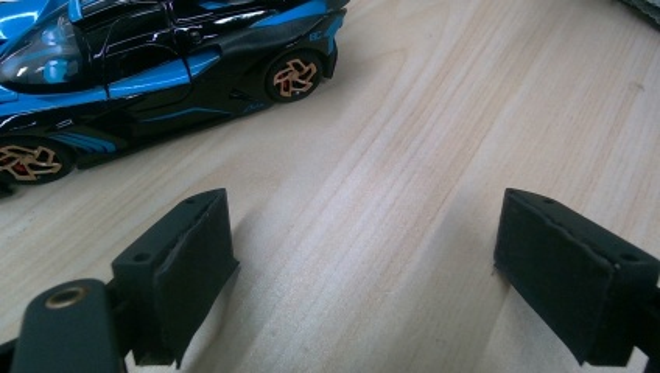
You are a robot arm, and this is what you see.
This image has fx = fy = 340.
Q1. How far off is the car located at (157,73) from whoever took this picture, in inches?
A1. 4.3

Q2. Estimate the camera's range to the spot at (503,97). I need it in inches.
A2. 5.4

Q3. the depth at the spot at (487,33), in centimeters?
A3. 15.7

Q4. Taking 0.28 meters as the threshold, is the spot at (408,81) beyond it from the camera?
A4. No

